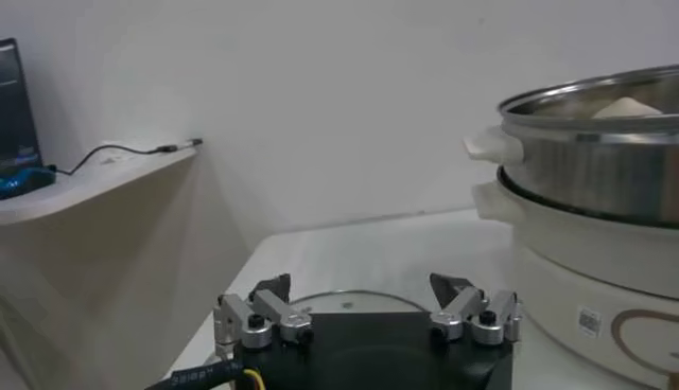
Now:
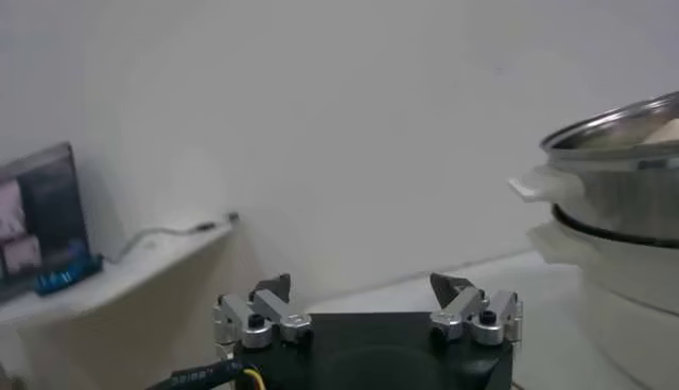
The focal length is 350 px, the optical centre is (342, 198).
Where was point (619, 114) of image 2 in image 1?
[575, 87]
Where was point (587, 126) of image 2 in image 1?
[545, 94]
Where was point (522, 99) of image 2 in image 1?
[498, 57]
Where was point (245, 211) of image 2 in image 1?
[209, 139]
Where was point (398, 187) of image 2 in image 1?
[365, 130]
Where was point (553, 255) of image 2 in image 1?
[487, 212]
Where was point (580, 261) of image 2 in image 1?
[509, 219]
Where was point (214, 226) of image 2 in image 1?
[177, 148]
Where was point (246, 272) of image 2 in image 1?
[208, 198]
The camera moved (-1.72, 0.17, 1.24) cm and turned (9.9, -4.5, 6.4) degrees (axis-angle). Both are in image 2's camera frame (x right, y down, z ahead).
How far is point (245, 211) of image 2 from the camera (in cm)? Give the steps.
In image 1: (209, 139)
Lens distortion: small
Without the rotation = (209, 139) rotated by (-9.9, 4.5, -6.4) degrees = (239, 214)
Parallax in x = 239 − 245 = -6 px, too small to triangulate
Depth by eye ≈ 71.9 cm
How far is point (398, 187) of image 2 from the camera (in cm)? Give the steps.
In image 1: (365, 130)
Lens distortion: small
Without the rotation = (365, 130) rotated by (-9.9, 4.5, -6.4) degrees = (388, 187)
Parallax in x = 388 − 398 = -10 px
Pixels from centre = 388 − 342 = 46 px
Depth = (focal length × move right − pixels from centre × move ahead) / parallax = (350 × (-1.72) − 46 × 1.24) / (-10) = (-602 − 57.04) / (-10) = -659.04 / (-10) = 65.9 cm
